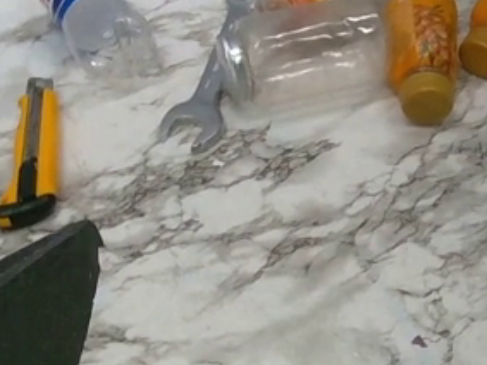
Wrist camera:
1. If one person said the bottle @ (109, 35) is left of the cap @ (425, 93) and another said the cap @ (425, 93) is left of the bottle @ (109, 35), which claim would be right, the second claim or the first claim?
The first claim.
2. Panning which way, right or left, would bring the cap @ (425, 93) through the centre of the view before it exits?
Right.
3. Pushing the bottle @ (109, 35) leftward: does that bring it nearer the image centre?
No.
